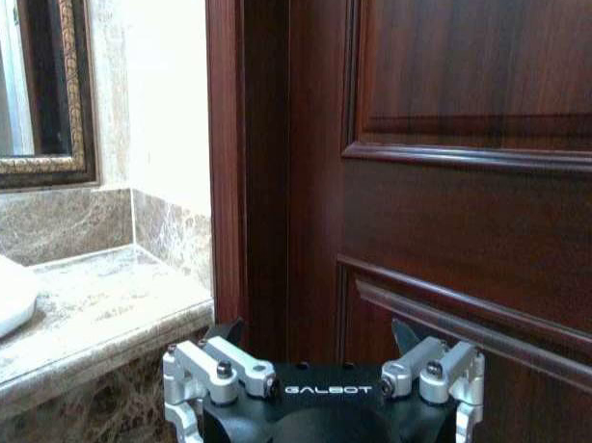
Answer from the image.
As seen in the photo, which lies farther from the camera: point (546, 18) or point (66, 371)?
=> point (66, 371)
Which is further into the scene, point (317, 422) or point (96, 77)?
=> point (96, 77)
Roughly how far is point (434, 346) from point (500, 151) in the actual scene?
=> about 0.290 m
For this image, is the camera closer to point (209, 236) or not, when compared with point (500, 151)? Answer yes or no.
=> no
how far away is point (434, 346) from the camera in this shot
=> about 0.135 m
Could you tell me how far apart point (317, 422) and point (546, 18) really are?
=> about 0.376 m
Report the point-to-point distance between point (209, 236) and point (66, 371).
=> about 0.245 m
